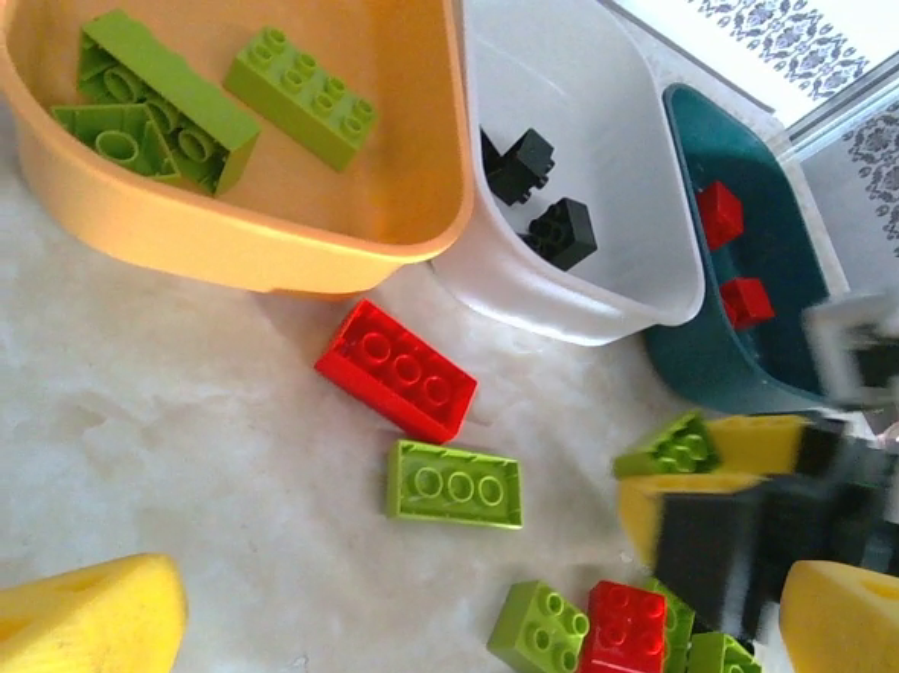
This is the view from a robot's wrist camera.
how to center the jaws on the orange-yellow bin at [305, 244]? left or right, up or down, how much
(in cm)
For the TCP to aim directly at the orange-yellow bin at [305, 244], the required in-plane correction is 5.8 cm to the left and 2.3 cm up.
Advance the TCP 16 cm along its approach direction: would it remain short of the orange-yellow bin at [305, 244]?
no
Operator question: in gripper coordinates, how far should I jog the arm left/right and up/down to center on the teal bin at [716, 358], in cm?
The in-plane displacement from the gripper axis to the teal bin at [716, 358] amounts to 13.8 cm to the right and 7.6 cm down.
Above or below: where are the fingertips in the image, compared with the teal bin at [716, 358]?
The fingertips appear below the teal bin at [716, 358] in the image.
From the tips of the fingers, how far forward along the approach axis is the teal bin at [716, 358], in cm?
Along the gripper's pointing direction, the teal bin at [716, 358] lies ahead of the fingertips by 25.2 cm.
